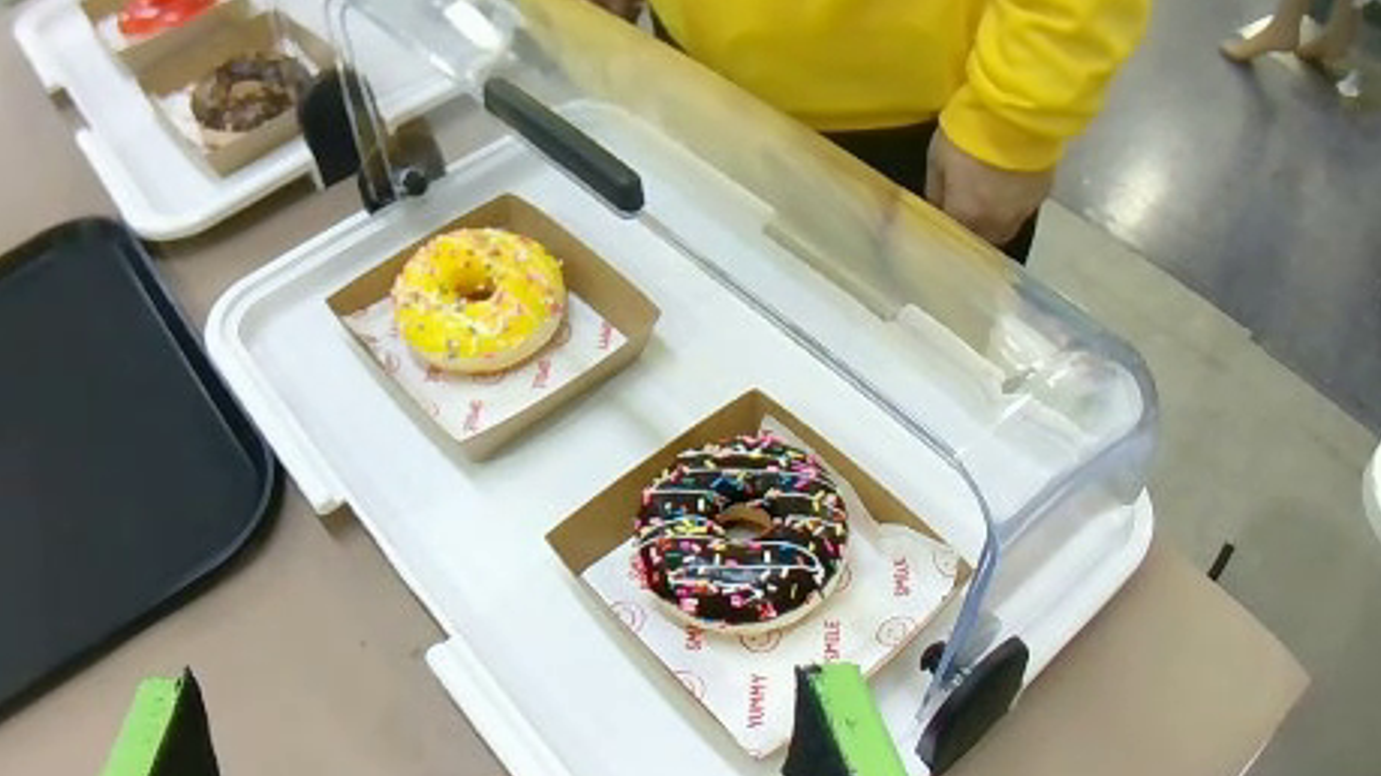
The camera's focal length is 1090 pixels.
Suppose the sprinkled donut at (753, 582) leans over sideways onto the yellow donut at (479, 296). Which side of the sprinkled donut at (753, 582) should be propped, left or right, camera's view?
left
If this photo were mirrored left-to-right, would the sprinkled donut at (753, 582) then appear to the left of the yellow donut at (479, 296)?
yes
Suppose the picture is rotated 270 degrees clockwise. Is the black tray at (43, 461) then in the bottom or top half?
bottom
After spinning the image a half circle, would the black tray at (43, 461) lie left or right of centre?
right
